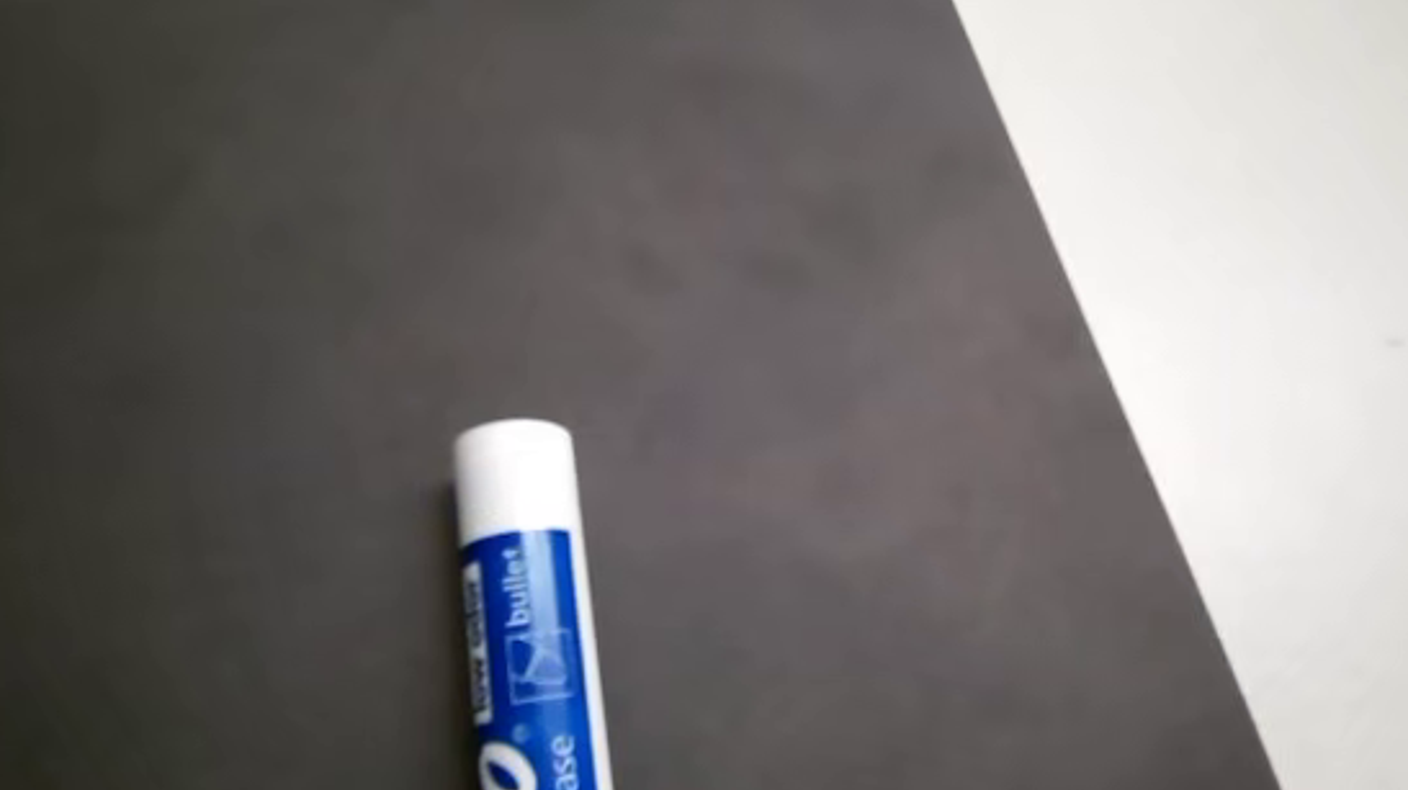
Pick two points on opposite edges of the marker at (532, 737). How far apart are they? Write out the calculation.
Physical size ≈ 1.5 cm
Edge pixels: (479, 742), (602, 731)
Size in the image = √((602 − 479)² + (742 − 731)²) = 123 px
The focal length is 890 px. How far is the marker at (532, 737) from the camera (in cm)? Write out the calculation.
Depth = focal length × physical size ÷ size in the image = 890 × 1.5 ÷ 123 = 10.9 cm
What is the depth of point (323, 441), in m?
0.137
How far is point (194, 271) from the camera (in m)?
0.144
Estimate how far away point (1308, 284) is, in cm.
15.9
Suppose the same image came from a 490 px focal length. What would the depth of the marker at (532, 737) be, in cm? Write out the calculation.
Depth = focal length × physical size ÷ size in the image = 490 × 1.5 ÷ 123 = 6.0 cm
